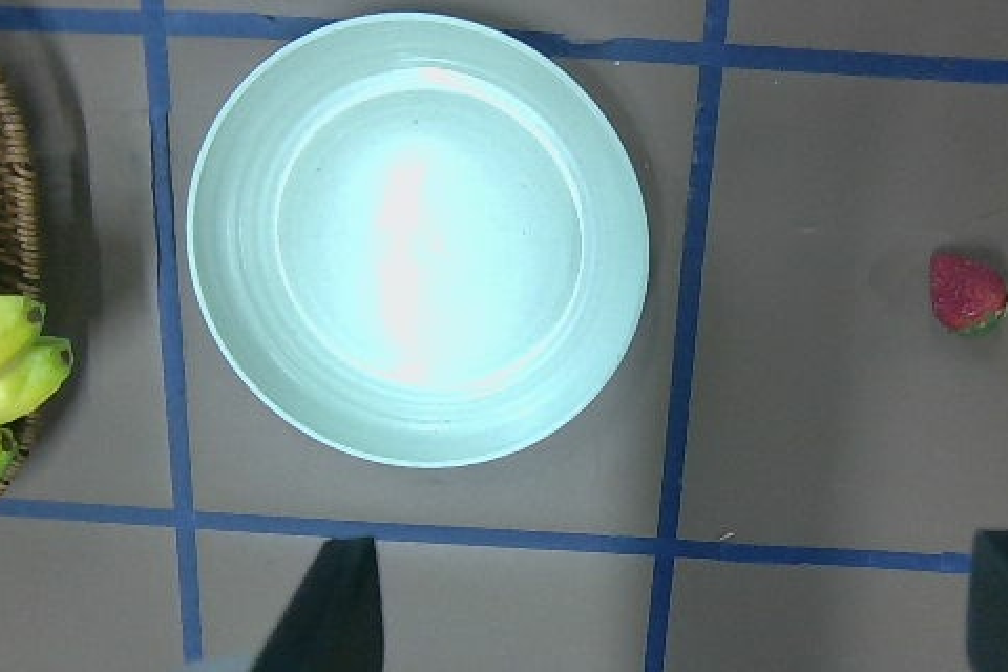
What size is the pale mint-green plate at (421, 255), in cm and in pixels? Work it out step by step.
True span ≈ 19.3 cm
Edge pixels: (187, 239), (647, 239)
Span in pixels = 647 − 187 = 460 px
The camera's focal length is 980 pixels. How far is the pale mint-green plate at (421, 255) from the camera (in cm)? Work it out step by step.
Depth = focal length × true span / span in pixels = 980 × 19.3 / 460 = 41.1 cm
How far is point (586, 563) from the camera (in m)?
0.487
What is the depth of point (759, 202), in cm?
43.3
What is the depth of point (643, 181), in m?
0.430
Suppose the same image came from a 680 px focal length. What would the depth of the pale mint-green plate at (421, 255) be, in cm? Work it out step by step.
Depth = focal length × true span / span in pixels = 680 × 19.3 / 460 = 28.5 cm
